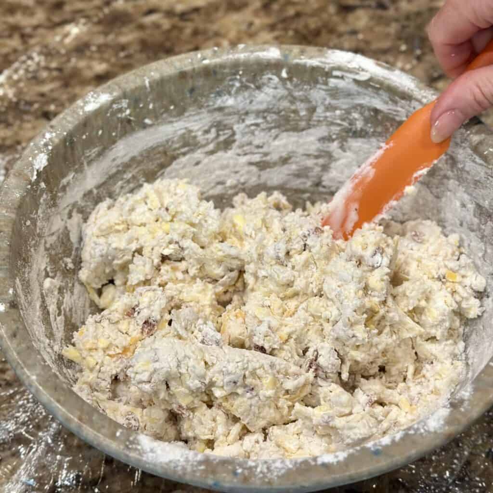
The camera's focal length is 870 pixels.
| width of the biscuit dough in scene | 210 millimetres |
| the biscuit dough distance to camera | 486 millimetres |
